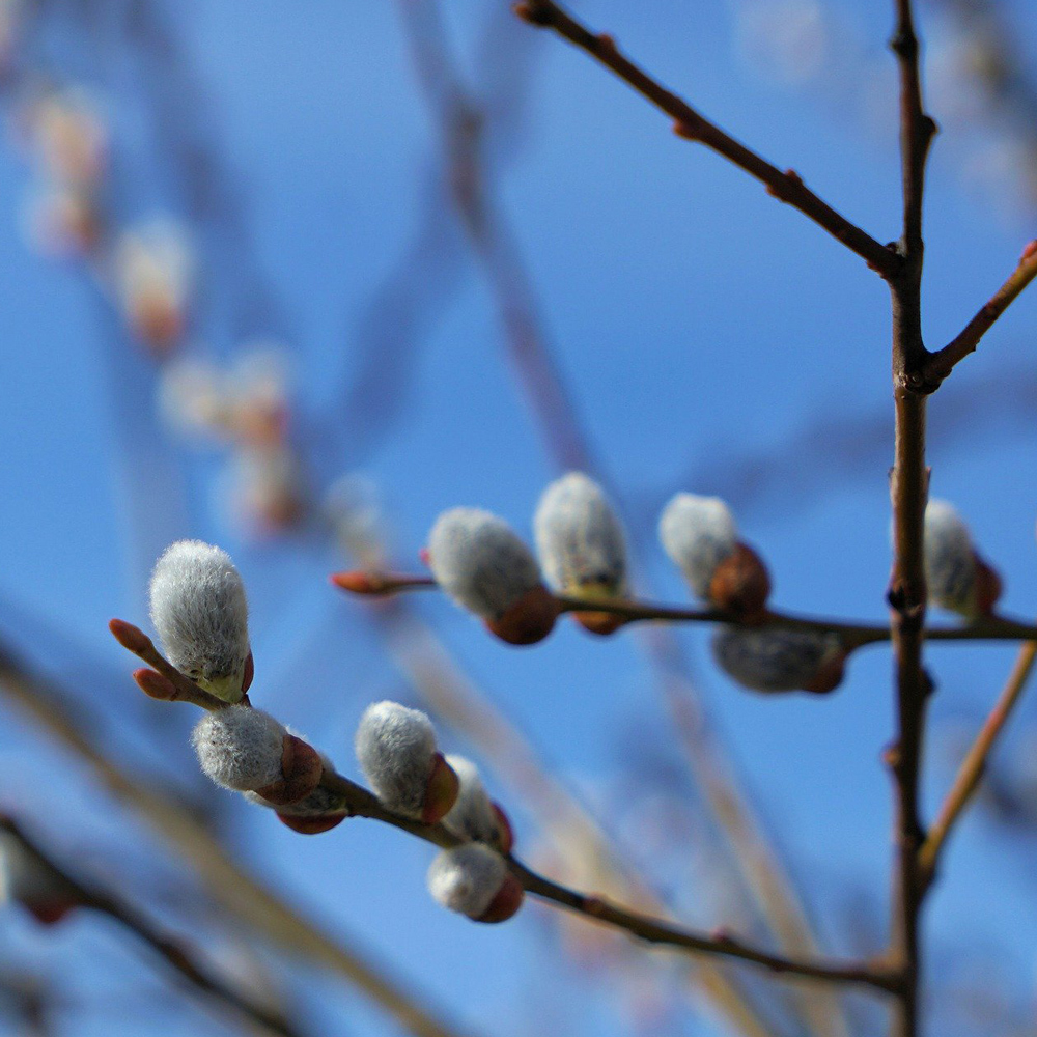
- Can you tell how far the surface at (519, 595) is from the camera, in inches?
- 7.2 inches
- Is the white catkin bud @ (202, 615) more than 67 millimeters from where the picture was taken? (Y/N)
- Y
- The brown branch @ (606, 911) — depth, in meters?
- 0.167 meters
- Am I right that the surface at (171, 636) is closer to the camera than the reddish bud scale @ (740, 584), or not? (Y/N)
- Y
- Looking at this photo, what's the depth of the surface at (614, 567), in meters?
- 0.195 meters
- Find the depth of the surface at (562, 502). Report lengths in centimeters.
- 19.7 centimeters
